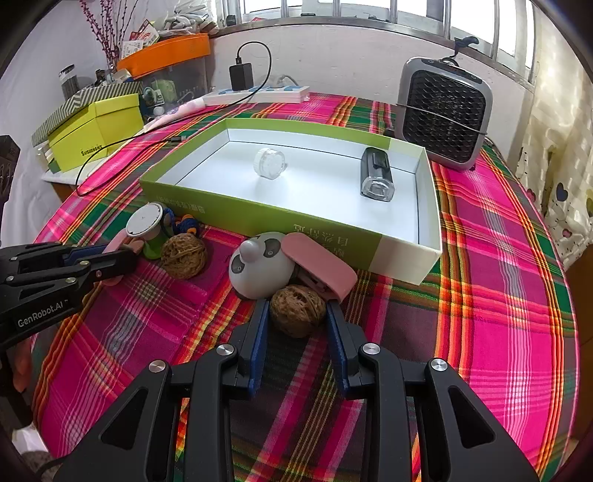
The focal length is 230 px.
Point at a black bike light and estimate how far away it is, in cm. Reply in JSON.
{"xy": [375, 173], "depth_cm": 17.8}
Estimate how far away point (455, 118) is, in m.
0.18
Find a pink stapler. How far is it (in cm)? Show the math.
Location: (322, 267)
Edges: (283, 238), (349, 292)
Apparent size = √((349 - 283)² + (292 - 238)²) = 85 px
Real size ≈ 4.8 cm
Depth = focal length · real size / apparent size = 230 · 4.8 / 85 = 13.0 cm
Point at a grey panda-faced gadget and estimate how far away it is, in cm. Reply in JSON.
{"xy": [259, 264], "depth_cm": 12.5}
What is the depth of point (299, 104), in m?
0.39
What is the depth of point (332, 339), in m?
0.09
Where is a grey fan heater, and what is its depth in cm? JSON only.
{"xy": [445, 111], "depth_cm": 18.0}
